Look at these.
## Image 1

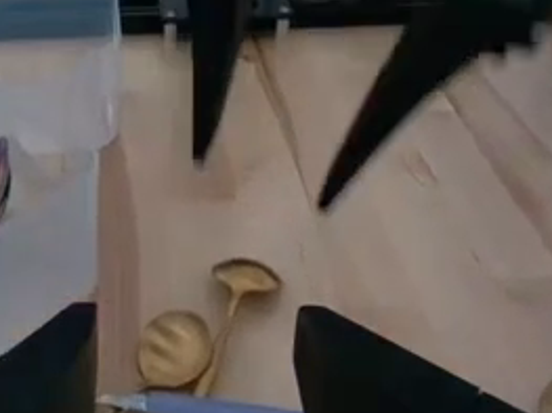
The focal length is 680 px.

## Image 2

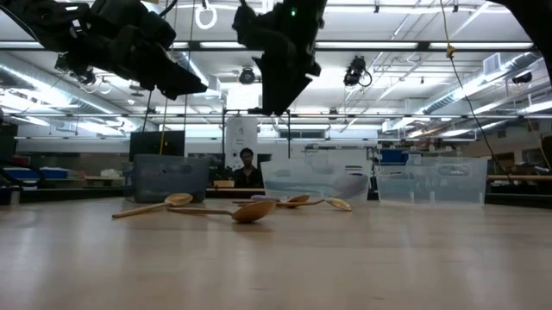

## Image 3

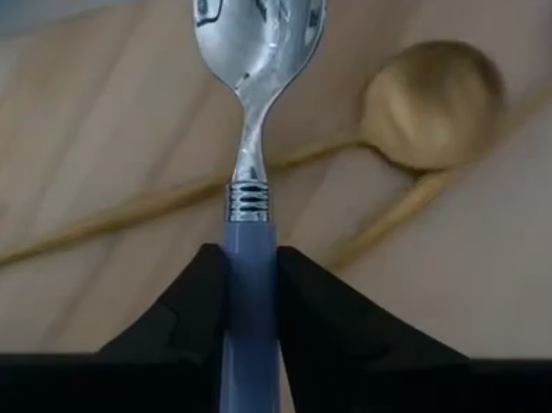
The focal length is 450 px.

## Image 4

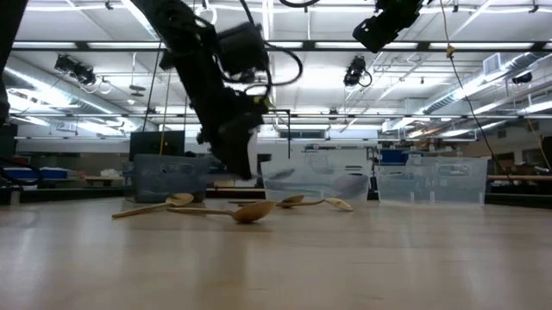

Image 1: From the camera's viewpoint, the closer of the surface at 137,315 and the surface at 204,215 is the surface at 137,315.
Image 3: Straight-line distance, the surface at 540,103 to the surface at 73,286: 0.167m.
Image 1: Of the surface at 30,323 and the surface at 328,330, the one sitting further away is the surface at 30,323.
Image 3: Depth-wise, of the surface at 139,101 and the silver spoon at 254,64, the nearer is the silver spoon at 254,64.
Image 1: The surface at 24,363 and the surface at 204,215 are 0.364m apart.
